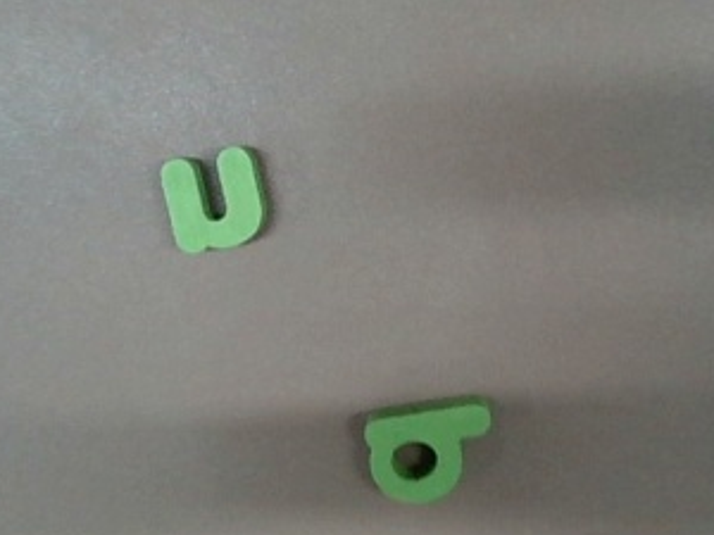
the surface at 531,407 depth:
240 millimeters
depth reading for the surface at 79,407:
249 millimeters
the surface at 660,250 distance from lens:
231 millimeters
camera-to-surface at 603,467 distance:
240 millimeters
the surface at 229,22 depth:
231 millimeters
